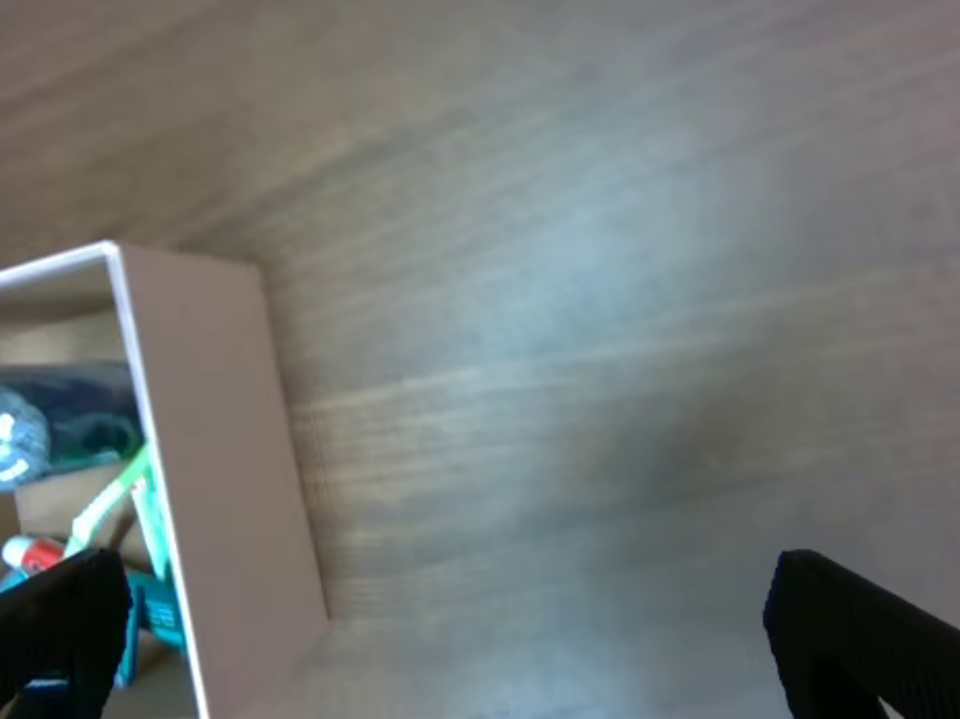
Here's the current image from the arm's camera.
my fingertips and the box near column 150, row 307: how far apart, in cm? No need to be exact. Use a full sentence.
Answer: The gap from the gripper tips to the box near column 150, row 307 is around 20cm.
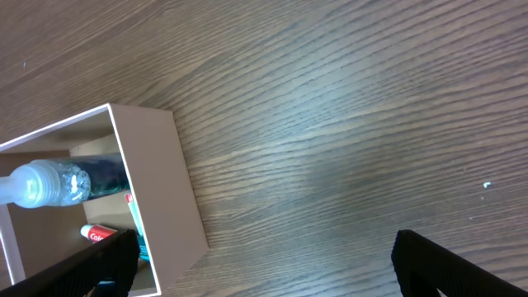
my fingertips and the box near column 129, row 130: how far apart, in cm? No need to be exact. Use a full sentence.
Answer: The gap from the gripper tips to the box near column 129, row 130 is around 22cm.
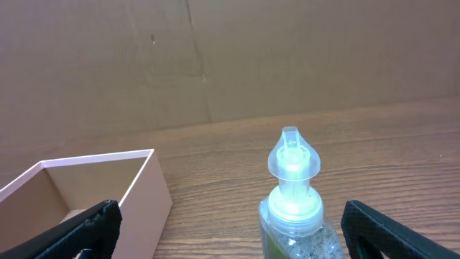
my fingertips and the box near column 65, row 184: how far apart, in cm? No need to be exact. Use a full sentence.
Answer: The gap from the gripper tips to the box near column 65, row 184 is around 38cm.
